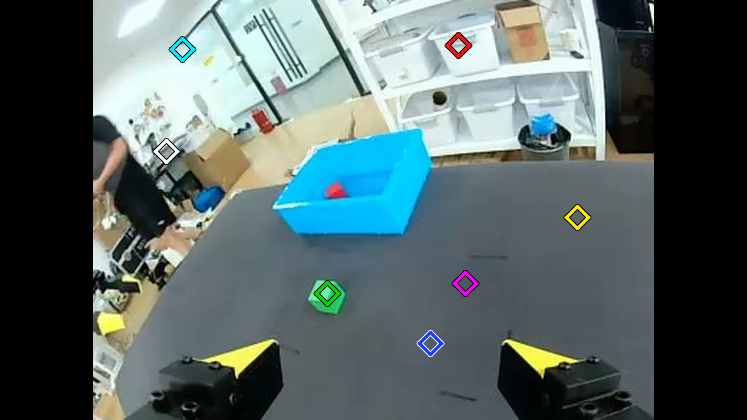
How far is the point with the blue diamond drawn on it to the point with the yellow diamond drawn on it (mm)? approx 227 millimeters
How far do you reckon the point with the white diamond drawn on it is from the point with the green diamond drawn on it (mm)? That's roughly 4321 millimeters.
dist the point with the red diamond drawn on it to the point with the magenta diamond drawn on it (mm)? 1187 millimeters or so.
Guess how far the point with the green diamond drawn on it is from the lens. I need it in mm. 355 millimeters from the camera.
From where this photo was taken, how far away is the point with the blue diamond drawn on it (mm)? 278 millimeters.
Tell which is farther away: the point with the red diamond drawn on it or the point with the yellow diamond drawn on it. The point with the red diamond drawn on it is deeper.
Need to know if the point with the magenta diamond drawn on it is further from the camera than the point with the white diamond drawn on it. No.
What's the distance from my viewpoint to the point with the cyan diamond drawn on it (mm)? Around 3574 millimeters.
